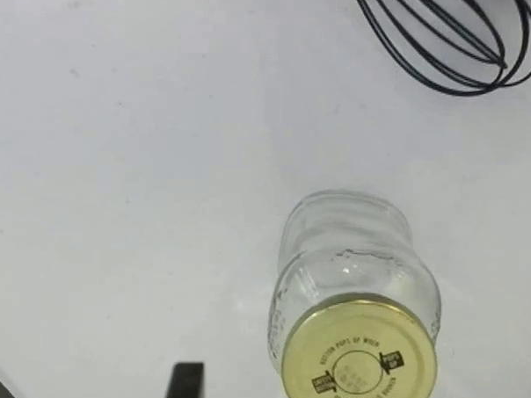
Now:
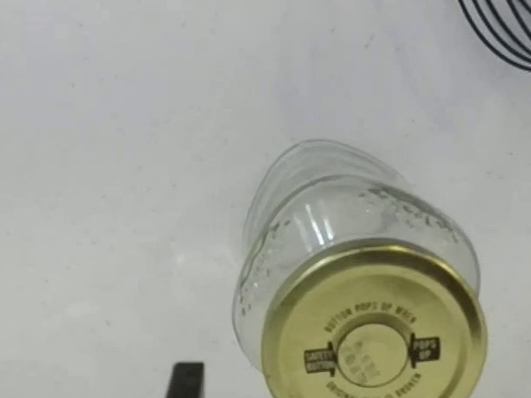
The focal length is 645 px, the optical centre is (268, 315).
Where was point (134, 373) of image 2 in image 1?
out of view
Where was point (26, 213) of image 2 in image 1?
[121, 299]
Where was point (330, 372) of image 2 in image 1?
[333, 389]
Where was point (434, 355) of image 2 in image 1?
[400, 363]
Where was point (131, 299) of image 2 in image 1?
[212, 342]
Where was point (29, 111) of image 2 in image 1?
[104, 225]
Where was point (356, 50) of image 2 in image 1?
[332, 114]
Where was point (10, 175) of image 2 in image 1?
[102, 274]
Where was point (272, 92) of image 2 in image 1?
[276, 163]
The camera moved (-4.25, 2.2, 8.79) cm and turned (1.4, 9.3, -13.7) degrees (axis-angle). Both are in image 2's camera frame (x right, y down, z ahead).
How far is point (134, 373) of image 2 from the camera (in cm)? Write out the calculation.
In image 1: out of view, so can't triangulate
Estimated depth ≈ 39.1 cm
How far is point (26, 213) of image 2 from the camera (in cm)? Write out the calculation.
In image 1: (121, 299)
Lens distortion: small
With the camera's turn undone = (121, 299) rotated by (-1.4, -9.3, 13.7) degrees = (13, 265)
Parallax in y = 265 - 213 = 52 px
Pixels from centre = 265 - 315 = -50 px
Depth = (focal length * move down - pixels from centre * move ahead) / parallax = (645 * 2.2 - (-50) * 8.79) / 52 = (1419 - (-439.5)) / 52 = 1858.5 / 52 = 35.7 cm
